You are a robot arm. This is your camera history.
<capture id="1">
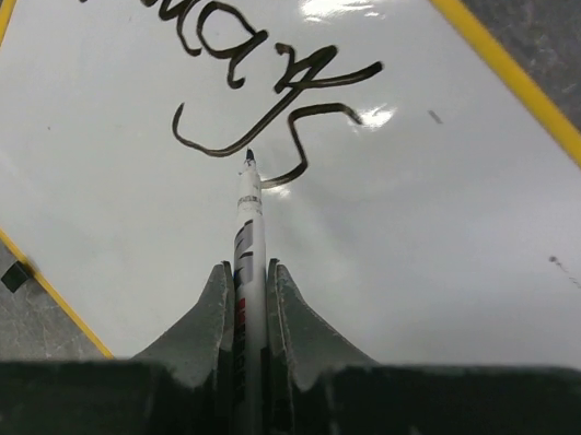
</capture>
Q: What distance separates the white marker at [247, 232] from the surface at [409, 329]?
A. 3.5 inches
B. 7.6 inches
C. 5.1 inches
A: A
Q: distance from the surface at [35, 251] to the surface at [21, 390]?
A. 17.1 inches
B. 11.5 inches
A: B
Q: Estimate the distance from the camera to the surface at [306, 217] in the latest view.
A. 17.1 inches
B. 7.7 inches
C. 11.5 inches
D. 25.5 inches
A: B
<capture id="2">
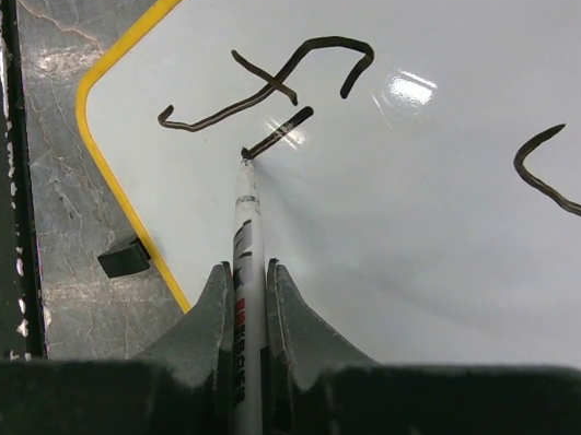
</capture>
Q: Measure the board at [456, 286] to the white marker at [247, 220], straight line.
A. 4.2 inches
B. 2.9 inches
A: B
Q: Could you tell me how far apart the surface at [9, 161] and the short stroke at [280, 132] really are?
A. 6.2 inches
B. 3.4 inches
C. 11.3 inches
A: A
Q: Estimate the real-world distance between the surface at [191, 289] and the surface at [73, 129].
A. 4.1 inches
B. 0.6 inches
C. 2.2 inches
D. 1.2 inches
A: A
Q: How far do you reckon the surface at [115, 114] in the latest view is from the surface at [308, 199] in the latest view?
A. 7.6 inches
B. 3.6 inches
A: B
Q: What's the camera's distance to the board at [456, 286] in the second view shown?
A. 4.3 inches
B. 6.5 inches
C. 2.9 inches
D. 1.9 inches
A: B
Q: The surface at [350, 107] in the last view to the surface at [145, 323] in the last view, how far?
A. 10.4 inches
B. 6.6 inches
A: B
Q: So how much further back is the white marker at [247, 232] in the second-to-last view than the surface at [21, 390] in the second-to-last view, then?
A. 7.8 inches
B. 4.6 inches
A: B
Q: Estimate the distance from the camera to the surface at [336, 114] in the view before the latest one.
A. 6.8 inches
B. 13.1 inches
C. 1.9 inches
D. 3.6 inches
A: A
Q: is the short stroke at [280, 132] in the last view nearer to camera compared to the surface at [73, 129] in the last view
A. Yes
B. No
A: A
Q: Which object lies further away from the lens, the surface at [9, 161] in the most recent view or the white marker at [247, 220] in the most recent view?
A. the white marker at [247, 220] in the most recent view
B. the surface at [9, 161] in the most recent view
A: B
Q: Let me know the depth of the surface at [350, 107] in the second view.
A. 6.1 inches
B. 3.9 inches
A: A
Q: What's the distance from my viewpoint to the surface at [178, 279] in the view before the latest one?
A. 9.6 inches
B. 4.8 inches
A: A
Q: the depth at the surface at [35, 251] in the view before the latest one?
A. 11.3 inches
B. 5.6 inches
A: A
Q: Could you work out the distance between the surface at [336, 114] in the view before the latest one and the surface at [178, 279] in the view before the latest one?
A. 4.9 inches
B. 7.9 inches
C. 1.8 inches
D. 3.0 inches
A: A
